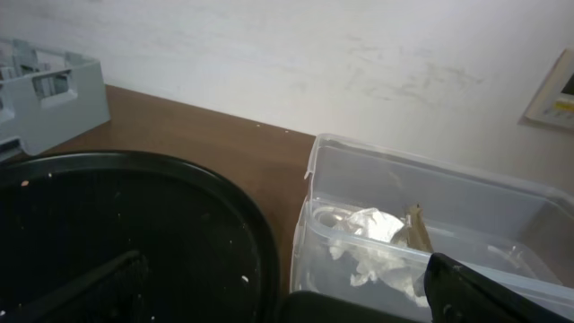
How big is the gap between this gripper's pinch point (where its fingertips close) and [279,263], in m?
0.210

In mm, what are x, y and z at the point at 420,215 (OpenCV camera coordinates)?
(159, 65, 339)

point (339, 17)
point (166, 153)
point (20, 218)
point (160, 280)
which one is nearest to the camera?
point (160, 280)

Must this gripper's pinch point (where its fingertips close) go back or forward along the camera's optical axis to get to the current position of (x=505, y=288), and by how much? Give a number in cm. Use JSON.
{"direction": "back", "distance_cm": 2.6}

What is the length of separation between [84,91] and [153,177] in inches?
7.92

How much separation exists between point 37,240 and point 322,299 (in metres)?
0.274

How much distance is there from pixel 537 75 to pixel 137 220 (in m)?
0.677

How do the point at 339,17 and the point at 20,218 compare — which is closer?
the point at 20,218

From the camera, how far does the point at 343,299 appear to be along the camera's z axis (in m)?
0.254

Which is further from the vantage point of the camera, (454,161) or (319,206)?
(454,161)

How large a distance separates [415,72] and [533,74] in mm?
198

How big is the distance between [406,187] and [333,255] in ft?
0.685

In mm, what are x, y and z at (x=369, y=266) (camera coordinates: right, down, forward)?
(68, 84, 230)

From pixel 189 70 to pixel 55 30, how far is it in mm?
317

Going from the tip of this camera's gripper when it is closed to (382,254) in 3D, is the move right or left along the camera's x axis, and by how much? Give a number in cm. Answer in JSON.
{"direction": "right", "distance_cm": 7.4}

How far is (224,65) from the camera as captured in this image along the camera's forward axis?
60.4 cm

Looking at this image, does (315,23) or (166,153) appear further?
(315,23)

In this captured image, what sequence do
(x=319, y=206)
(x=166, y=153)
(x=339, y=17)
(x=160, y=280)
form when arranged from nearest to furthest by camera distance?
(x=160, y=280)
(x=319, y=206)
(x=166, y=153)
(x=339, y=17)

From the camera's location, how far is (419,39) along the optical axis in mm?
519

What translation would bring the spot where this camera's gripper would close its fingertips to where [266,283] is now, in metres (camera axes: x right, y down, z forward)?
(-0.017, 0.083, 0.183)

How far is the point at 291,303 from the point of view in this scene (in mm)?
230

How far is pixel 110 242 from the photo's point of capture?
292 mm

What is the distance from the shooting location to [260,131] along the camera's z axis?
60.5 cm

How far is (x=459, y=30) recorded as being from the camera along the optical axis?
50.1 cm

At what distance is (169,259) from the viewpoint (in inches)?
11.31

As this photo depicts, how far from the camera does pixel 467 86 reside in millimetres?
540

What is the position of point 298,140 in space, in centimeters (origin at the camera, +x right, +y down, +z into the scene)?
(2.9, -4.1, 60.4)
